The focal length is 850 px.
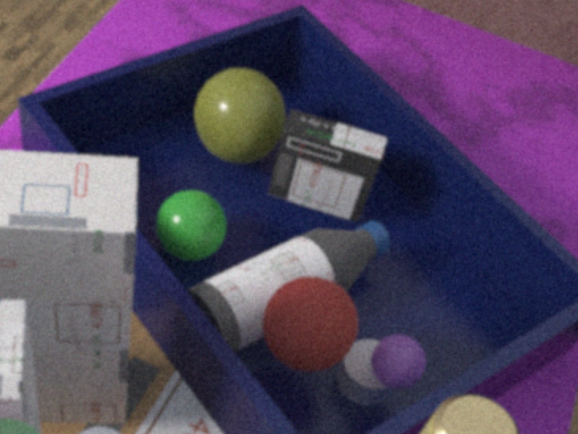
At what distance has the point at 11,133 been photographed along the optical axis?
776mm

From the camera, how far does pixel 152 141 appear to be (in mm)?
796

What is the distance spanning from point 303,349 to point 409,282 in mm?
183

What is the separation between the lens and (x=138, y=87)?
2.507 ft

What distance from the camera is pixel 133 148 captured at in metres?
0.786

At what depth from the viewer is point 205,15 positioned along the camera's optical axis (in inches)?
37.16

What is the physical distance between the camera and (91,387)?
1.834 feet

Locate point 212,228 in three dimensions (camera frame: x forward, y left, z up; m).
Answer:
(0.679, 0.061, -0.010)

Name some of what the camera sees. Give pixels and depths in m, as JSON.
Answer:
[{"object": "ball", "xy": [190, 225], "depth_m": 0.671}]

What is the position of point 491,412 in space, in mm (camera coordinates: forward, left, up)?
(508, -121, -117)

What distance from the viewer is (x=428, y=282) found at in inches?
29.22

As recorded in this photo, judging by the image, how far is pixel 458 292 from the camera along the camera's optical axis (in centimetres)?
74.1
